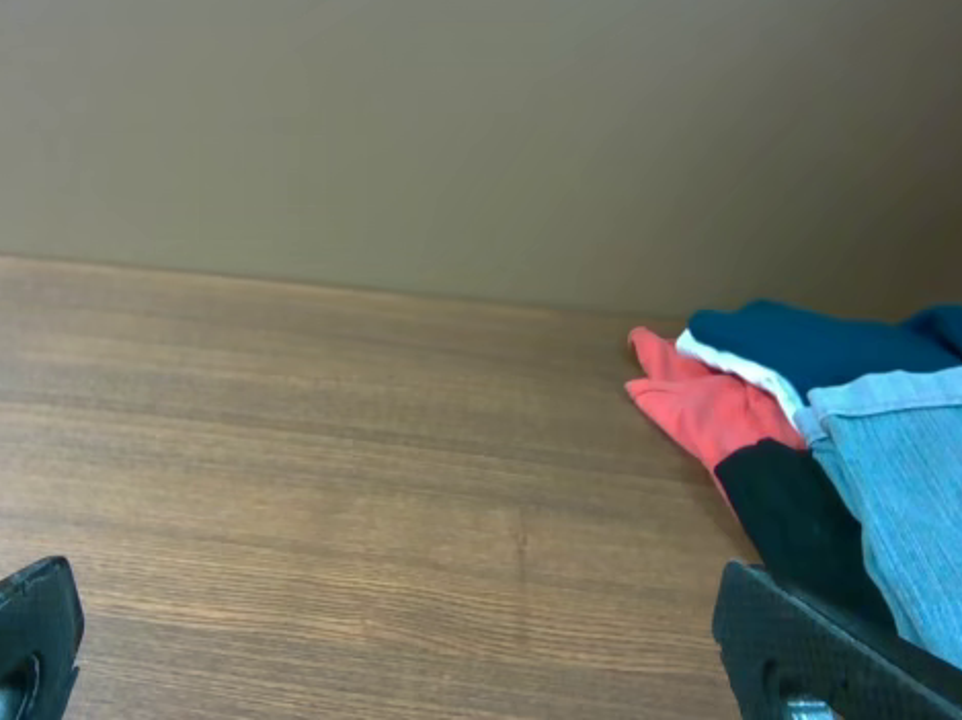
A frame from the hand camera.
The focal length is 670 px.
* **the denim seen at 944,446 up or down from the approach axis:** down
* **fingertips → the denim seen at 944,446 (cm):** 39
